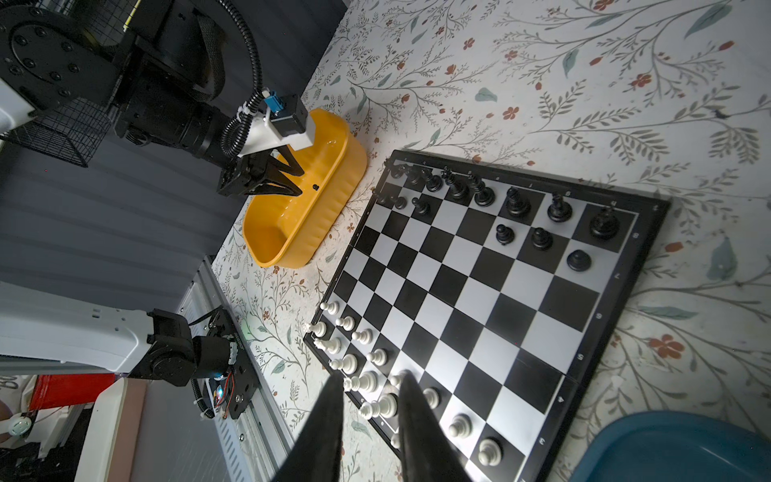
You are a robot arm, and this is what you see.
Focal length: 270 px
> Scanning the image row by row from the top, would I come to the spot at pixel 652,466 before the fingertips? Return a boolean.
false
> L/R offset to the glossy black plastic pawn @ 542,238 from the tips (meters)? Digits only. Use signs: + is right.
0.146
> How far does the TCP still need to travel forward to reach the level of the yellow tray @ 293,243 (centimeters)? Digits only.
28.8
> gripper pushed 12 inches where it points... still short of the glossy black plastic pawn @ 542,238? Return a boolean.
false
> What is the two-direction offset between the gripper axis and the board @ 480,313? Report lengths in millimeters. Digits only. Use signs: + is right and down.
103, 87
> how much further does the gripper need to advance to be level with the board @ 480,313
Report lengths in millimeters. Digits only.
131
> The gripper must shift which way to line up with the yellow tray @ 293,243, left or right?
left
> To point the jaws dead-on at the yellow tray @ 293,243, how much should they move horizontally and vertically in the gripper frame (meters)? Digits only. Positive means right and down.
-0.112, 0.101
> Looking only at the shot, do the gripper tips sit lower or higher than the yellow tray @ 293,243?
lower
